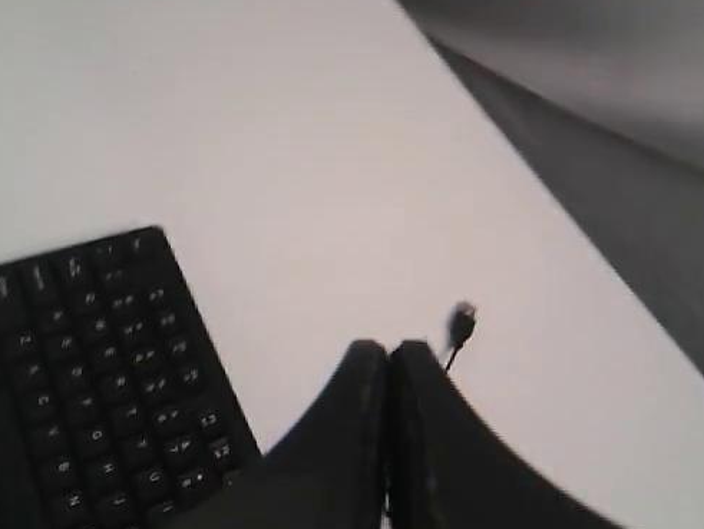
What's the additional depth of the surface at (493, 159) compared with the surface at (402, 452)?
A. 21.1 inches
B. 13.7 inches
C. 8.8 inches
A
How far are the plug at (463, 324) and the keyboard at (68, 390) from each other?
A. 5.5 inches
B. 10.4 inches
C. 37.4 inches
D. 19.7 inches
B
Along the viewing direction, how far away is the plug at (463, 324)?
A. 20.3 inches
B. 7.2 inches
C. 12.0 inches
D. 4.3 inches
A
How much farther away does the surface at (538, 101) sit than the keyboard at (68, 390)?
A. 36.3 inches
B. 19.2 inches
B
